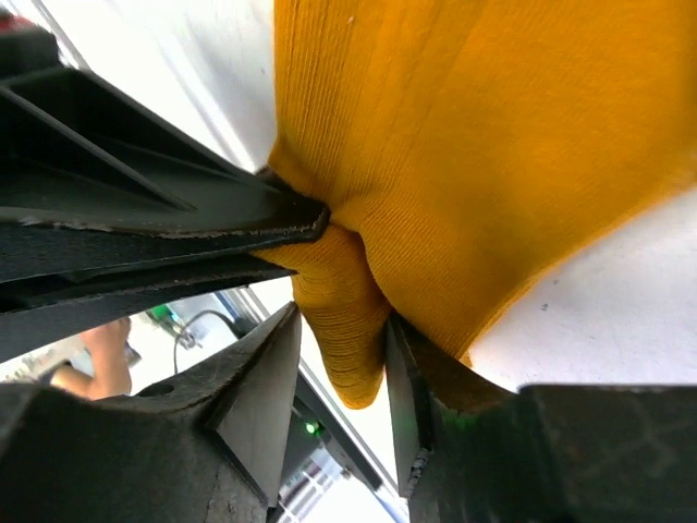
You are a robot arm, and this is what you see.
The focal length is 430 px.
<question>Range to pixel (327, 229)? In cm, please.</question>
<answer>12.4</answer>
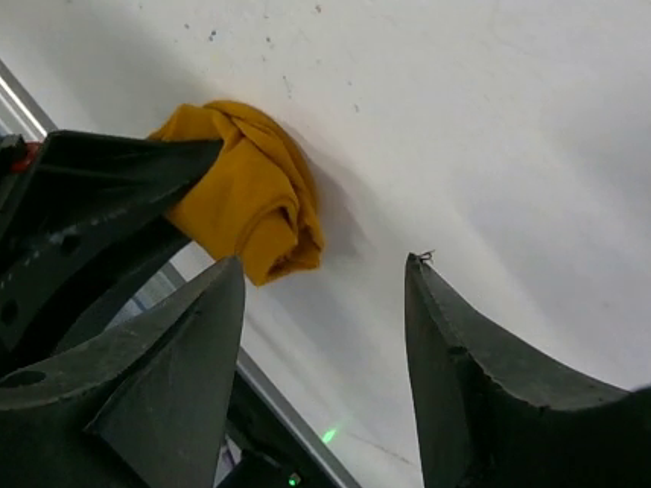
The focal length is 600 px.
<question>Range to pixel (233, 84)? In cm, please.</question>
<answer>26.7</answer>
